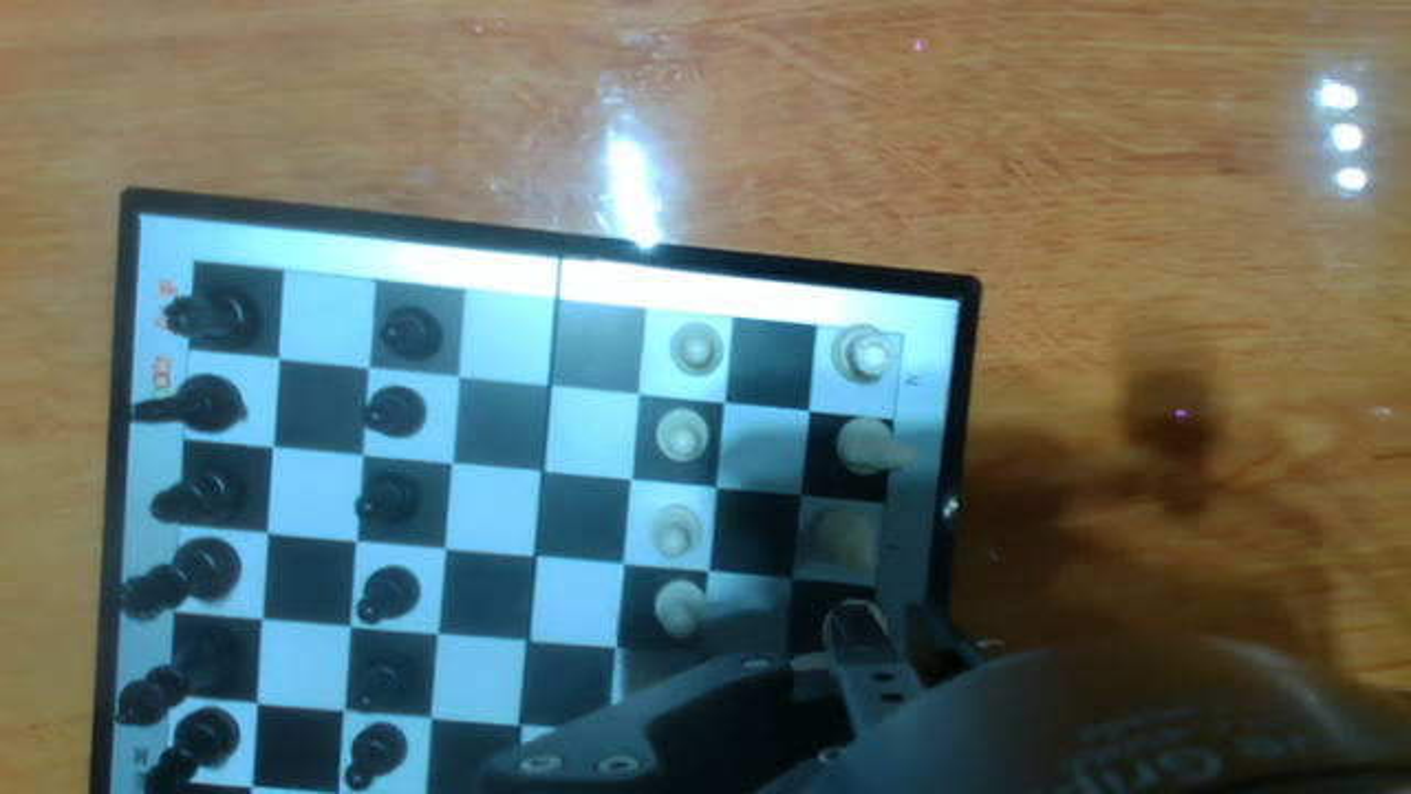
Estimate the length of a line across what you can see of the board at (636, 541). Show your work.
True span ≈ 21.7 cm
Endpoints: (108, 489), (946, 573)
Span in pixels = √((946 − 108)² + (573 − 489)²) = 842 px
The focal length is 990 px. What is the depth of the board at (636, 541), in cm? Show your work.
Distance from the camera = focal length × true span ÷ span in pixels = 990 × 21.7 ÷ 842 = 25.5 cm
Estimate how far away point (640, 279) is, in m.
0.254
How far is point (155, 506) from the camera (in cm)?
22.8
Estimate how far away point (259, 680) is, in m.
0.258
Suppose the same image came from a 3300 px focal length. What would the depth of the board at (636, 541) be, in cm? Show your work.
Distance from the camera = focal length × true span ÷ span in pixels = 3300 × 21.7 ÷ 842 = 85.0 cm
